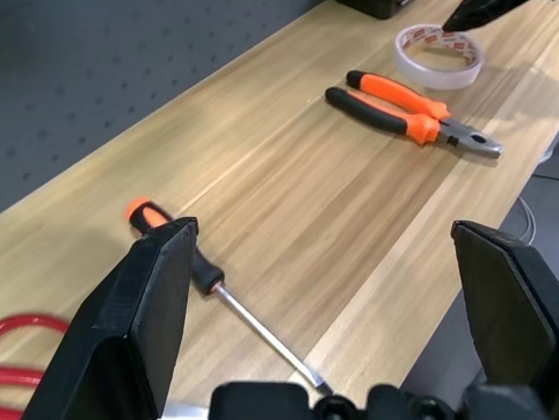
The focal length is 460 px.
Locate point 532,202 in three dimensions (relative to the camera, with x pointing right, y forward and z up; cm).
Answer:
(64.3, 113.4, 1.9)

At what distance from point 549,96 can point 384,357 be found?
0.32m

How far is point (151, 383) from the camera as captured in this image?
90 millimetres

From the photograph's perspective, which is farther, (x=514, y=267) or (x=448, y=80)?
(x=448, y=80)

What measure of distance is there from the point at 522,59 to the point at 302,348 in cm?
38.6

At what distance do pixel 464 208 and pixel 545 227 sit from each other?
0.91 meters

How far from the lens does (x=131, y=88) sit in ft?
1.21

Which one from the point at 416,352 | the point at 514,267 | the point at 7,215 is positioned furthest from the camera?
the point at 7,215

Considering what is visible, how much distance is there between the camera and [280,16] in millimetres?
473

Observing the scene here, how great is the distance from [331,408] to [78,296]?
0.894ft

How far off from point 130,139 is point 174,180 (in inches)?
2.40

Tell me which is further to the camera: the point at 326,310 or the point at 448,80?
the point at 448,80

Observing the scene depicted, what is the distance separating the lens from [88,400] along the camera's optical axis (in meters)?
0.07

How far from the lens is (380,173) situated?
1.183ft

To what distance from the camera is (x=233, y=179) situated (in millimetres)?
356

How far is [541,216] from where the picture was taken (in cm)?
110.9

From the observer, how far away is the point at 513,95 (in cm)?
42.5

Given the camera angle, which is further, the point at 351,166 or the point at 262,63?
the point at 262,63

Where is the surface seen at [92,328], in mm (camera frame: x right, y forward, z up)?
(-33, 81, -21)

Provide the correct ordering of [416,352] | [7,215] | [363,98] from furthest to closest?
1. [363,98]
2. [7,215]
3. [416,352]

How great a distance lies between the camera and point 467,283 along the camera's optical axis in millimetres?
112

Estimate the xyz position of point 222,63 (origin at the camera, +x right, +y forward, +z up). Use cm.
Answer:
(-5.5, 43.7, 14.0)

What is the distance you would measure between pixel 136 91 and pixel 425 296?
0.894ft
